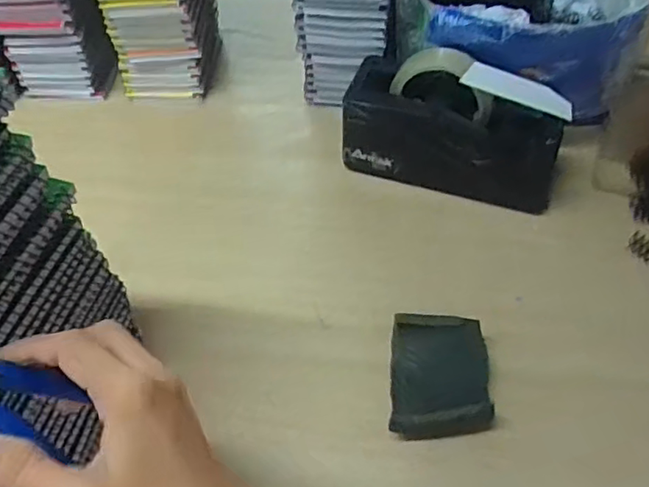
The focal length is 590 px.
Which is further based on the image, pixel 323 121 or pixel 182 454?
pixel 323 121

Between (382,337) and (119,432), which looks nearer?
(119,432)

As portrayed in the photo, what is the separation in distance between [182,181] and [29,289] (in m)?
0.332

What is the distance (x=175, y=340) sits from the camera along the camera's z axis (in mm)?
496

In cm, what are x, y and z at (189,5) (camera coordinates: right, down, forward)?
(-14.6, -25.6, 63.0)

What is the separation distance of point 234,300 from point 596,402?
0.309m

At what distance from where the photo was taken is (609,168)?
0.588m

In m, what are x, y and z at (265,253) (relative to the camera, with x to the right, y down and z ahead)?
(-0.055, 0.009, 0.546)

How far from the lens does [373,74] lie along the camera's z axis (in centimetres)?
56.7

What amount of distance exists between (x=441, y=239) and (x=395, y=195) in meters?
0.069

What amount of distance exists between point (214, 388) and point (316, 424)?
89mm

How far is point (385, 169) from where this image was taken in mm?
586

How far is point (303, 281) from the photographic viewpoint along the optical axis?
530mm

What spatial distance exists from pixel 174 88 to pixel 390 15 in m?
0.266

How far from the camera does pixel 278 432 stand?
0.454m

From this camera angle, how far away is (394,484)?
42.0cm

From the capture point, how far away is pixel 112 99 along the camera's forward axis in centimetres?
72.8

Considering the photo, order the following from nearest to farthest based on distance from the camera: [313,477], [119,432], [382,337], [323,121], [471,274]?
[119,432] → [313,477] → [382,337] → [471,274] → [323,121]

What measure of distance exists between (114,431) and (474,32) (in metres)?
0.445

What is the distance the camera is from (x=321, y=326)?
499 millimetres

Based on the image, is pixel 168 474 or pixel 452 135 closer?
pixel 168 474

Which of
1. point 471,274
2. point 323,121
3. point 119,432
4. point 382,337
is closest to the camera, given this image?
point 119,432

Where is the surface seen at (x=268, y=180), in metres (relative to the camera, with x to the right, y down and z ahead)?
(-0.060, -0.067, 0.630)
